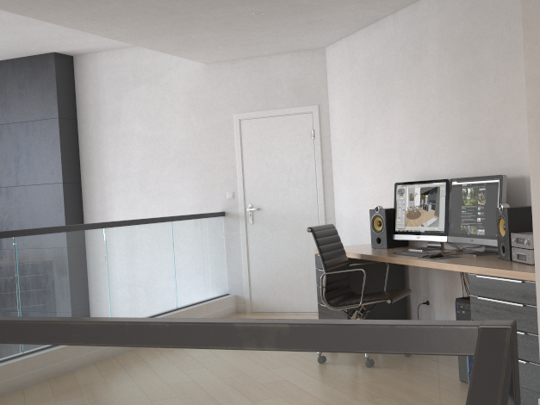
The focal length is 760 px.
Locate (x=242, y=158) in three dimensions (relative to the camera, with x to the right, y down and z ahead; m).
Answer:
(-0.29, -0.47, 8.15)

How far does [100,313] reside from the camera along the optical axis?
6349mm

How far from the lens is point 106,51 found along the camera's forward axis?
349 inches

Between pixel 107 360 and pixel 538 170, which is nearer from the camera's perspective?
pixel 107 360

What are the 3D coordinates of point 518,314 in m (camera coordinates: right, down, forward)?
(1.34, 0.61, 4.05)

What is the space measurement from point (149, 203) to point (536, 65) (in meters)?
5.63

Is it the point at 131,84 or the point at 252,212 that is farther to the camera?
the point at 131,84

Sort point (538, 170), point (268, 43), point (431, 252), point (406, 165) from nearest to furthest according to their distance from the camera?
point (538, 170)
point (431, 252)
point (406, 165)
point (268, 43)

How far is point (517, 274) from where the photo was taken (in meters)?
4.05

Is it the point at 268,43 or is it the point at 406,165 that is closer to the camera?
the point at 406,165

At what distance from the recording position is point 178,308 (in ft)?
24.3

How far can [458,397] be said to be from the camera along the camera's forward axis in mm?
1250

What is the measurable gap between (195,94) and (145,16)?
2.30m

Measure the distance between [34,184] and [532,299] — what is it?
6526mm

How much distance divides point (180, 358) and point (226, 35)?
5.74 m

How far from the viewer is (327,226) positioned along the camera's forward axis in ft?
19.1

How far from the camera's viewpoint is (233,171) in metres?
8.20

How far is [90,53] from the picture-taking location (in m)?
8.97

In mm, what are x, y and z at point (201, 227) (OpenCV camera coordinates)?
(-693, 252, 7868)

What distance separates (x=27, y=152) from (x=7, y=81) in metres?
0.87

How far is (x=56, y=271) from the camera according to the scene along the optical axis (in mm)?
5912

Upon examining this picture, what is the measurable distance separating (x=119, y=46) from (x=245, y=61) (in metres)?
1.53

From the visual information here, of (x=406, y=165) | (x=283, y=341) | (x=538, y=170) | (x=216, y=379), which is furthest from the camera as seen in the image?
(x=406, y=165)
